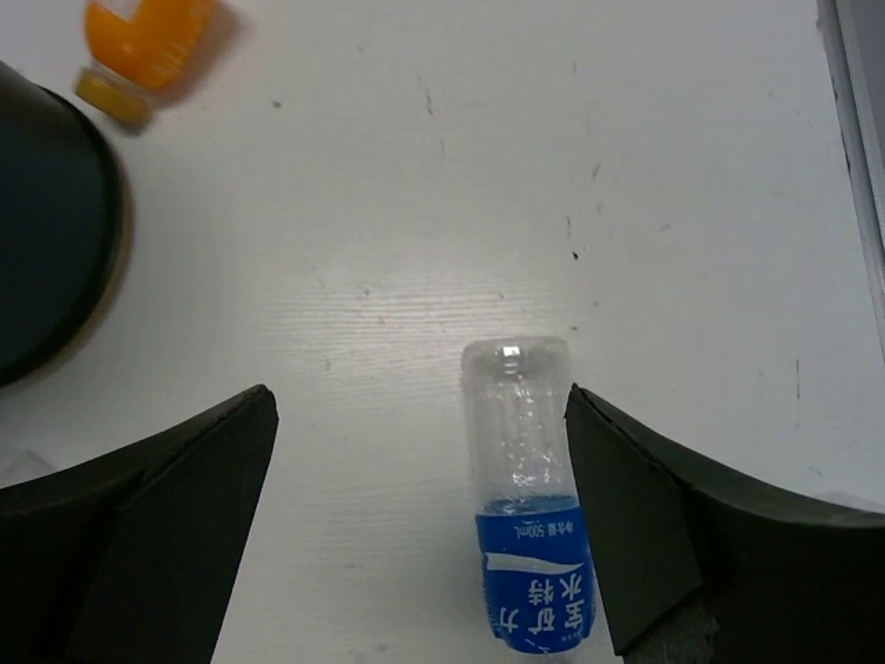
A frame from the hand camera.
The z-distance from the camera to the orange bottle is 35.5 centimeters.
